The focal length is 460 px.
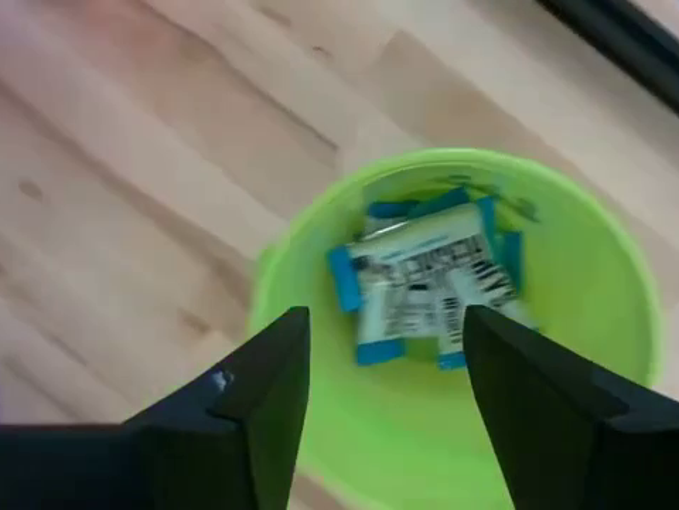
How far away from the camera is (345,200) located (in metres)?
0.176

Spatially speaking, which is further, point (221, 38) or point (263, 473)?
point (221, 38)

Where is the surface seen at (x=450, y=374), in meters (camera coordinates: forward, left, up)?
(0.263, -0.064, -0.069)

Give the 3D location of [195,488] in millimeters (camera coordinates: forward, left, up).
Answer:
(43, 13, -22)

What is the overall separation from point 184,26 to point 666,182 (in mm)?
291

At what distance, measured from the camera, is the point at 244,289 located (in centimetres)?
30.0

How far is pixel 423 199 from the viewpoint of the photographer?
0.807 feet

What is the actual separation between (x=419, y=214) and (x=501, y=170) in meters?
0.091

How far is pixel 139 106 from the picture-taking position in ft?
0.953

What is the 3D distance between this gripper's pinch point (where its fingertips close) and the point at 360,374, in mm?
149

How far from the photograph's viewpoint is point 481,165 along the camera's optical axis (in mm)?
155

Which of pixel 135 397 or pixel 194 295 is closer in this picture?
pixel 194 295

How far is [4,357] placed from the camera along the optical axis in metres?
0.341

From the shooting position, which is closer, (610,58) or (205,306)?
(610,58)

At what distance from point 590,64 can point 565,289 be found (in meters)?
0.127

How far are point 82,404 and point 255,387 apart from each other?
0.333 meters

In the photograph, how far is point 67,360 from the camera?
333 millimetres

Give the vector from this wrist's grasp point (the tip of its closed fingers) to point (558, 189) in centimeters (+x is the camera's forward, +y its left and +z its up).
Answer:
(4.4, -5.9, 4.0)

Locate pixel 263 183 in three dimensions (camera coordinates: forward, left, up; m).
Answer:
(0.285, 0.046, 0.044)

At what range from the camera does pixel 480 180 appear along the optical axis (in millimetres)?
211

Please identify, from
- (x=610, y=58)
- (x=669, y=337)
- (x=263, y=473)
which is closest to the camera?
(x=263, y=473)

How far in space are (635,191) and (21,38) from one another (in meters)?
0.383

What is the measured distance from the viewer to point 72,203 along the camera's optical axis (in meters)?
0.310

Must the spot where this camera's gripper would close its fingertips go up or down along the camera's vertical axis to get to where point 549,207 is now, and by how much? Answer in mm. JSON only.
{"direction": "up", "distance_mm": 36}

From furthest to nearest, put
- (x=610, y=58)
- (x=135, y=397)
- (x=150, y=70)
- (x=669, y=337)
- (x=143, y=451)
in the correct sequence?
(x=135, y=397)
(x=150, y=70)
(x=669, y=337)
(x=610, y=58)
(x=143, y=451)

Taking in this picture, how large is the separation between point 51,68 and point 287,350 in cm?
30.8

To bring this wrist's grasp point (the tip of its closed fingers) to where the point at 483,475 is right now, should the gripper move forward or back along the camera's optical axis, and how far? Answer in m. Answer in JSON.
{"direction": "forward", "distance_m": 0.081}
